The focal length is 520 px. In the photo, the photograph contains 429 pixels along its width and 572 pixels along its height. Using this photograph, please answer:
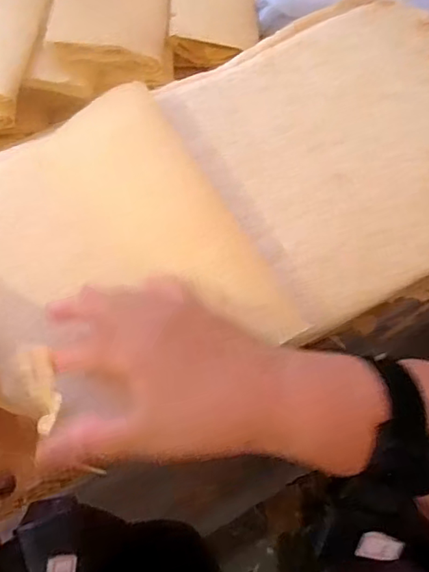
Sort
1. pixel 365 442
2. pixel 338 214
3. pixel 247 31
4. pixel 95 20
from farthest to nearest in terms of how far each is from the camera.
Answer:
1. pixel 247 31
2. pixel 95 20
3. pixel 338 214
4. pixel 365 442

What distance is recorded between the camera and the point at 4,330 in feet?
1.26

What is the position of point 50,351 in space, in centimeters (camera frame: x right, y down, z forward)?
(-9.6, 3.8, 30.8)

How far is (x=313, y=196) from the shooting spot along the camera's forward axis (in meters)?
0.43

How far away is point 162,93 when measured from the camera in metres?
0.48

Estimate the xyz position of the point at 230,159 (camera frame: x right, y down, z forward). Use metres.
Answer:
(0.014, -0.112, 0.452)

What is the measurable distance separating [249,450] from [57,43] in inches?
16.28

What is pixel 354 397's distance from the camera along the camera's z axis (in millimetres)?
276

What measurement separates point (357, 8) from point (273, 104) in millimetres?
154

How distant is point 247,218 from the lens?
42.8 cm

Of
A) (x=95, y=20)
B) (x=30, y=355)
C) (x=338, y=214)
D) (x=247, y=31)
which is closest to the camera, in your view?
(x=30, y=355)

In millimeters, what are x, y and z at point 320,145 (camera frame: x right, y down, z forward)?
(94, -125, 453)

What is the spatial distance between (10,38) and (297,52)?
0.935ft

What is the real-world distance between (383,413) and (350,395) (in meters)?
0.02

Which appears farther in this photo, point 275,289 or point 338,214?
point 338,214

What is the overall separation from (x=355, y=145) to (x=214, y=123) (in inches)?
5.06

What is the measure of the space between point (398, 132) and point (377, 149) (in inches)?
1.08

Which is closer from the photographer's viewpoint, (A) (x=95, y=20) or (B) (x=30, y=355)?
(B) (x=30, y=355)

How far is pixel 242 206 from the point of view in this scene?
433 millimetres

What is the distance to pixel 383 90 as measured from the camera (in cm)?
47.4

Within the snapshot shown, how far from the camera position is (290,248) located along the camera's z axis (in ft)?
1.36

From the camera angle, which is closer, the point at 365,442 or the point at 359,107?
the point at 365,442

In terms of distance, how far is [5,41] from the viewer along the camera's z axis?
19.73 inches
